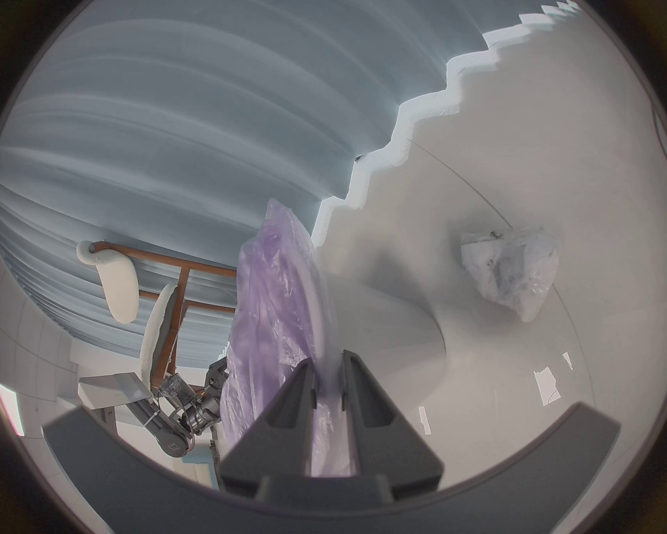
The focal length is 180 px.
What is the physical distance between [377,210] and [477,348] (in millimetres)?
331

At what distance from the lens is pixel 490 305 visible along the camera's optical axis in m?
0.188

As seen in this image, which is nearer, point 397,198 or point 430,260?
point 430,260

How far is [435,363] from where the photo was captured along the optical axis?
7.95 inches

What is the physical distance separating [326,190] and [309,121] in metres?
0.178

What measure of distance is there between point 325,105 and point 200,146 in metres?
0.338

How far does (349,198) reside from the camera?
1.619 feet

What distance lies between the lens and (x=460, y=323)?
0.710ft

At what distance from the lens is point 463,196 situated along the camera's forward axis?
0.245 meters

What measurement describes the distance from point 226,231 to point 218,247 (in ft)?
0.195

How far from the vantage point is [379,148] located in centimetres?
39.5

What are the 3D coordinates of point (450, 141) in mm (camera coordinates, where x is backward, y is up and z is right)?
(-270, 248, 233)

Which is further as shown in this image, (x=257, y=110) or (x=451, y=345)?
(x=257, y=110)

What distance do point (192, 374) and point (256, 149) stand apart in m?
3.504

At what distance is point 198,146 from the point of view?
34.9 cm

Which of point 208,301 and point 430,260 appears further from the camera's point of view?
point 208,301

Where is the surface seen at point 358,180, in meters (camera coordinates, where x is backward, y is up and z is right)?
(-0.478, 0.244, 0.072)

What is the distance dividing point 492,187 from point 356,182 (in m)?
0.348

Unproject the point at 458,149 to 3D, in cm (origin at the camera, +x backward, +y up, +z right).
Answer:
(-25.7, 22.0, 23.5)

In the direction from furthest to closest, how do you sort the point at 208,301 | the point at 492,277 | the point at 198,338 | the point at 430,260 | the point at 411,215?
the point at 198,338, the point at 208,301, the point at 411,215, the point at 430,260, the point at 492,277

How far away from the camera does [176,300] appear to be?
1.580ft

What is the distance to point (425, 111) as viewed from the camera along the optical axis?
0.326 m

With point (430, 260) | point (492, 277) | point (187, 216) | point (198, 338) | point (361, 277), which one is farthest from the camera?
point (198, 338)
